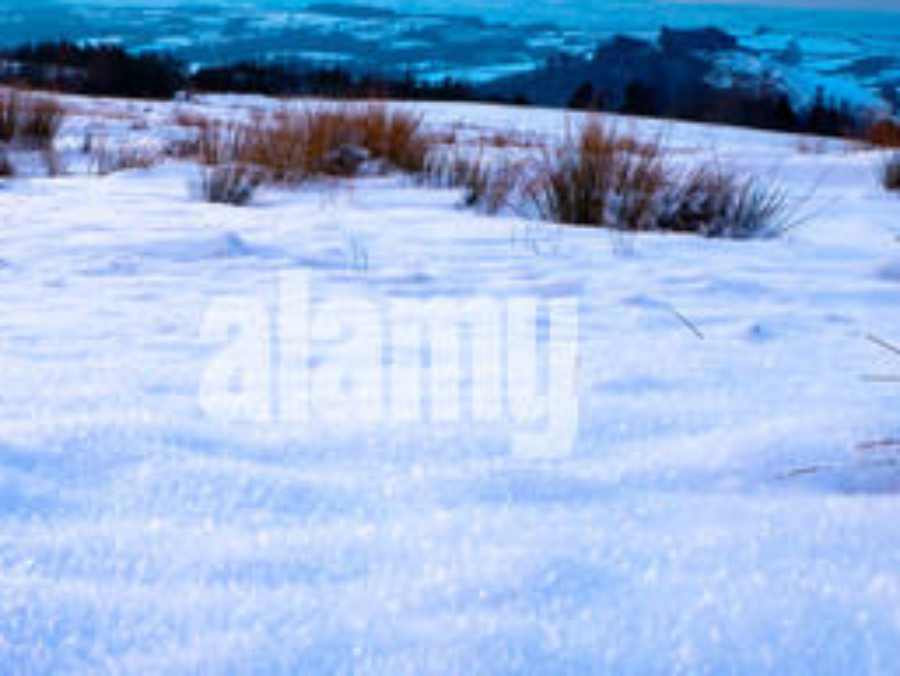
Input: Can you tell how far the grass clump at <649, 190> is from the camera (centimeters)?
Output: 485.6 cm
